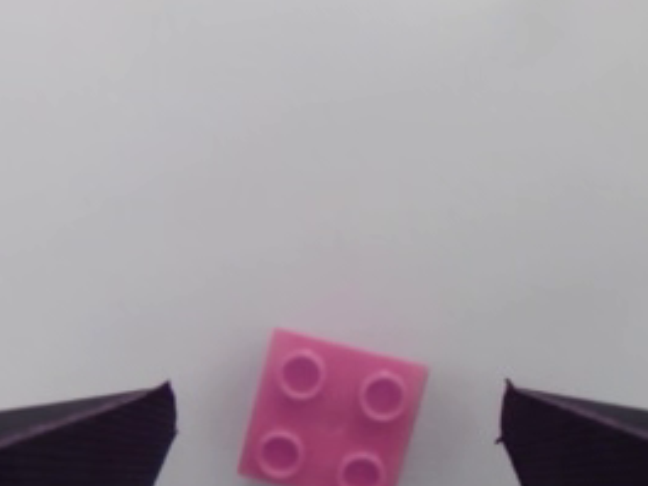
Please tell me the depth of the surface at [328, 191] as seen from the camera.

About 5.2 in

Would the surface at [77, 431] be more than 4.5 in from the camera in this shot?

No

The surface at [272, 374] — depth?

About 4.2 in

